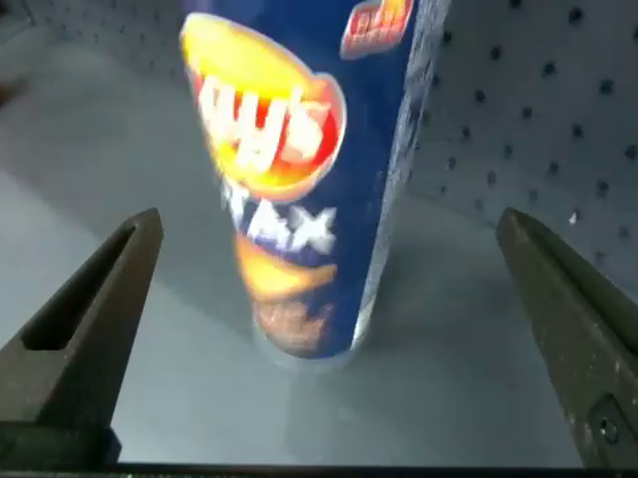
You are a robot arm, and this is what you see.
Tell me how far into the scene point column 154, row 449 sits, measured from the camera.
Approx. 8.5 inches

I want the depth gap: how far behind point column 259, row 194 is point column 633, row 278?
Approx. 5.4 inches

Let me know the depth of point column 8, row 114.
Approx. 14.3 inches

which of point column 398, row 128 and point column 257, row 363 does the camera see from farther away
Point column 257, row 363

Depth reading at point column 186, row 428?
Approx. 8.8 inches

